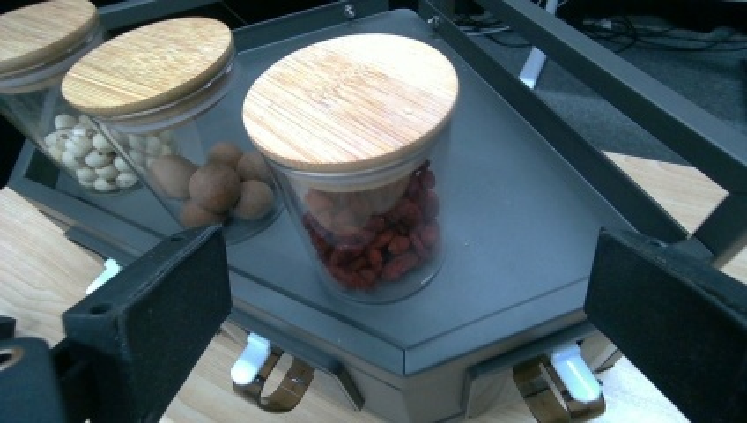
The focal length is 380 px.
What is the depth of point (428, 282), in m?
0.168
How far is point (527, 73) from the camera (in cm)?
151.0
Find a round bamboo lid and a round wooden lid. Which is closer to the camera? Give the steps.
Round bamboo lid: at (44, 27), depth: about 18.0 cm
Round wooden lid: at (349, 104), depth: about 11.5 cm
Depths: 11.5 < 18.0
Answer: round wooden lid
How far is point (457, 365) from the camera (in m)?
0.139
